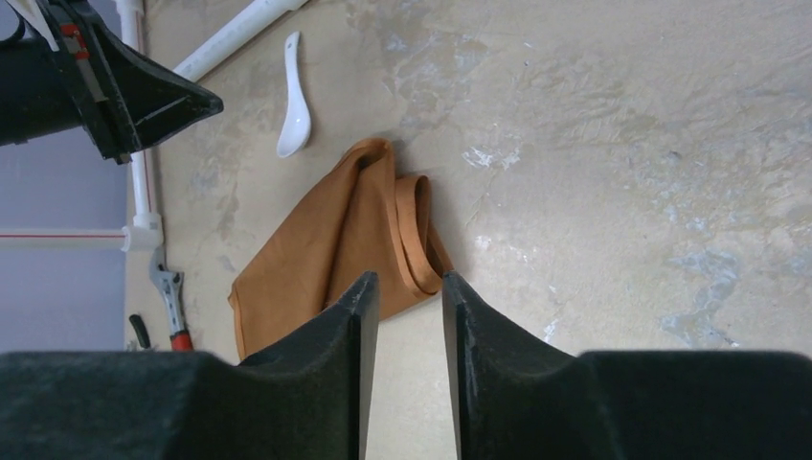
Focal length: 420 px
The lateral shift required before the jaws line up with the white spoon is 4 in to the left.
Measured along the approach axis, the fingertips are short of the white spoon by 10 in.
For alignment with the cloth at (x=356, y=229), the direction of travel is left.
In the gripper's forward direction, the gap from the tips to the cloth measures 6 in.
